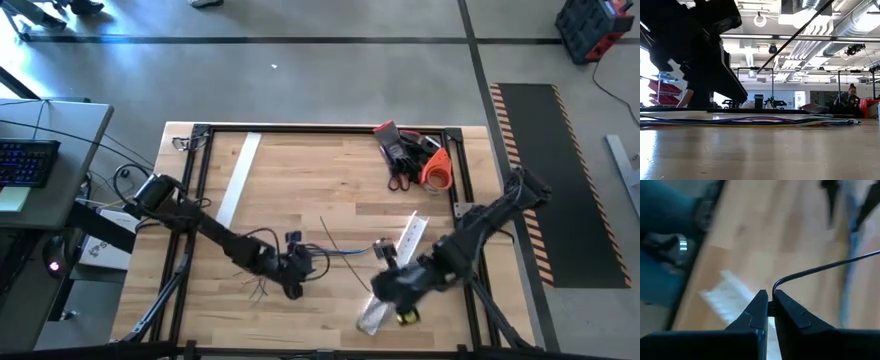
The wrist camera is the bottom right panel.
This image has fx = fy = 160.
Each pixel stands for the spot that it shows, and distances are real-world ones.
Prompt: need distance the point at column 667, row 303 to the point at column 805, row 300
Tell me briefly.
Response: Estimated: 51.2 cm.

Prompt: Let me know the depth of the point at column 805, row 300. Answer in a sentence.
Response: It's 29.6 cm away.

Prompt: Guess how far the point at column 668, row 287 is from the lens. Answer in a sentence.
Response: I'd estimate 57.0 cm.

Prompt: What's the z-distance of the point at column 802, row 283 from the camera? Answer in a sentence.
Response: The depth is 30.1 cm.

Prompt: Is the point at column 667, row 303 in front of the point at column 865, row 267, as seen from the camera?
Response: No

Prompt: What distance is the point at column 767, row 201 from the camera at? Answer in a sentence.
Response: The depth is 33.6 cm.

